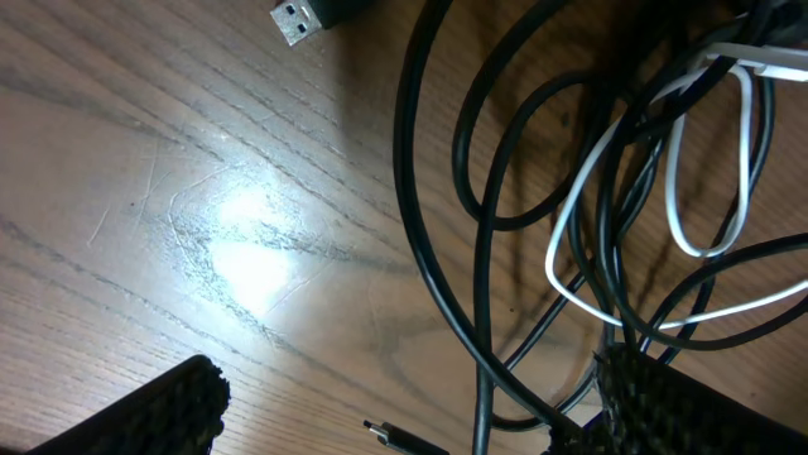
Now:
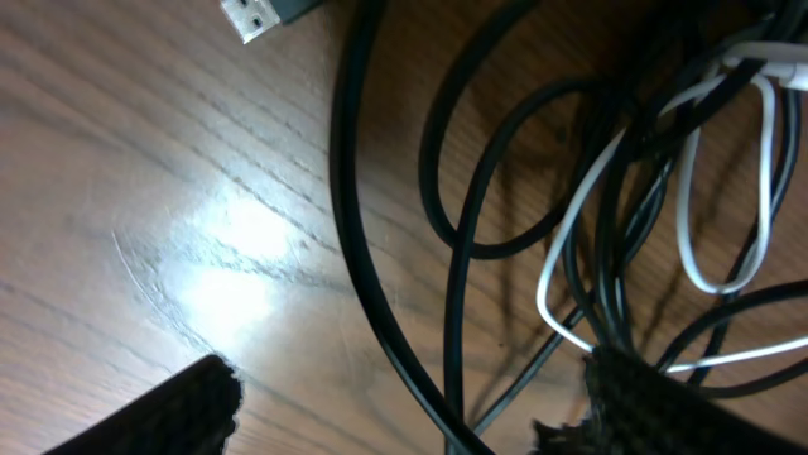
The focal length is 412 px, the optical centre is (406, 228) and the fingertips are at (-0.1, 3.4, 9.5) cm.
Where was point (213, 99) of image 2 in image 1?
[261, 96]
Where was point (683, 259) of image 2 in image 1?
[672, 230]
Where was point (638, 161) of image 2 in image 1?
[633, 143]
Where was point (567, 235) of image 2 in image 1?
[571, 211]
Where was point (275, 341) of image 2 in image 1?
[311, 311]
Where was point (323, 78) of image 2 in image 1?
[357, 75]
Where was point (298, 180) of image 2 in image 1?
[334, 165]
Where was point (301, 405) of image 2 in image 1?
[332, 368]
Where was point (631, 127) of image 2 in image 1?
[627, 113]
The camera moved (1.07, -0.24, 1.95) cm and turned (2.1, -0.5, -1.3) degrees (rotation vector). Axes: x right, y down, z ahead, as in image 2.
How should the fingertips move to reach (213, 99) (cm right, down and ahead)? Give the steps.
In image 1: (261, 96)
Lens distortion: small
With the camera's turn undone = (261, 96) rotated by (-2.1, 0.5, 1.3) degrees = (269, 110)
Disparity in x = 269 - 213 = 56 px
Pixels from centre = 269 - 406 = -137 px
Depth = (focal length * move right - pixels from centre * move ahead) / disparity = (412 * 1.07 - (-137) * 1.95) / 56 = (440.84 - (-267.15)) / 56 = 707.99 / 56 = 12.6 cm
Right of the camera = (x - centre x) * depth / focal length = (213 - 406) * 12.6 / 412 = -5.9 cm
Down from the camera = (y - centre y) * depth / focal length = (99 - 228) * 12.6 / 412 = -3.9 cm
From the fingertips = (right, down, depth) - fingertips = (-5.9, -3.9, 12.6) - (-0.1, 3.4, 9.5) = (-5.8, -7.3, 3.1) cm
Between the fingers? no
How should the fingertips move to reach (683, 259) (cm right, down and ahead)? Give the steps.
In image 1: (672, 230)
Lens distortion: small
With the camera's turn undone = (672, 230) rotated by (-2.1, 0.5, 1.3) degrees = (677, 251)
Disparity in y = 251 - 259 = -8 px, too small to triangulate
Depth ≈ 15.0 cm
Right of the camera = (x - centre x) * depth / focal length = (683 - 406) * 15.0 / 412 = 10.1 cm
Down from the camera = (y - centre y) * depth / focal length = (259 - 228) * 15.0 / 412 = 1.1 cm
From the fingertips = (right, down, depth) - fingertips = (10.1, 1.1, 15.0) - (-0.1, 3.4, 9.5) = (10.2, -2.3, 5.5) cm
Between the fingers? no
